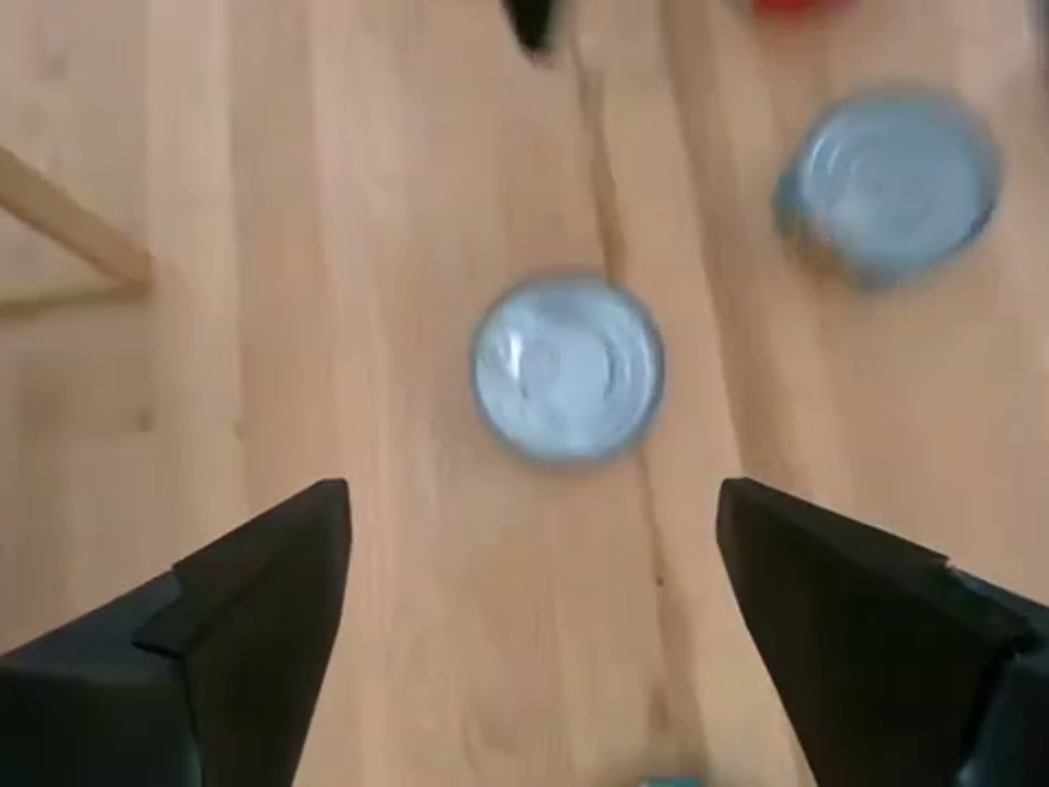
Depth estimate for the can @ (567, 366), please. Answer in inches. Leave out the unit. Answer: 12.3
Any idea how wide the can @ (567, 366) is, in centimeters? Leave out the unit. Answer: 8.3
